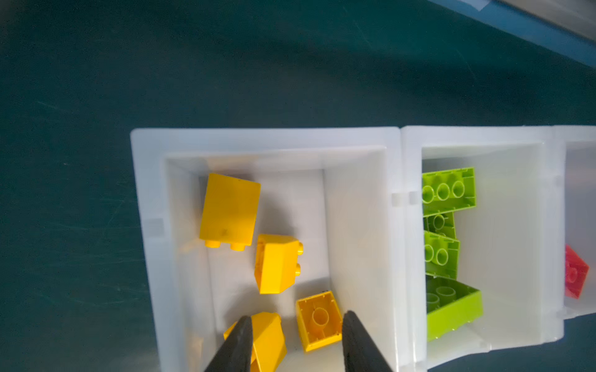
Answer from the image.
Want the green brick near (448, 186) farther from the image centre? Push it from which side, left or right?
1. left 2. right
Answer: 1
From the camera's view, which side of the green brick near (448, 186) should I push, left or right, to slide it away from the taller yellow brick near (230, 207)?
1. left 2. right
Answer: 1
